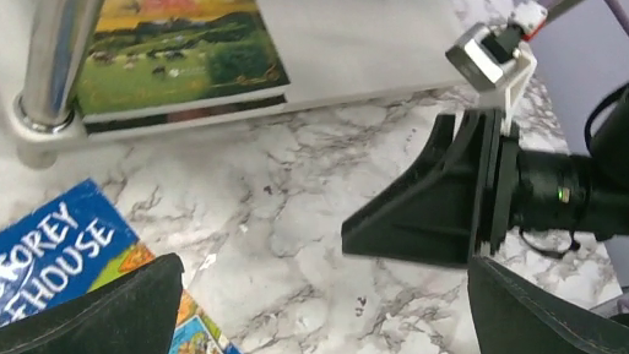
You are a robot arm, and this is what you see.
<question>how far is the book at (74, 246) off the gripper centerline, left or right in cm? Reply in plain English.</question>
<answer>Probably 16 centimetres left.</answer>
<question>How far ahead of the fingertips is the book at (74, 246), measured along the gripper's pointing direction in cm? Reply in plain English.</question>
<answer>9 centimetres along the approach axis.</answer>
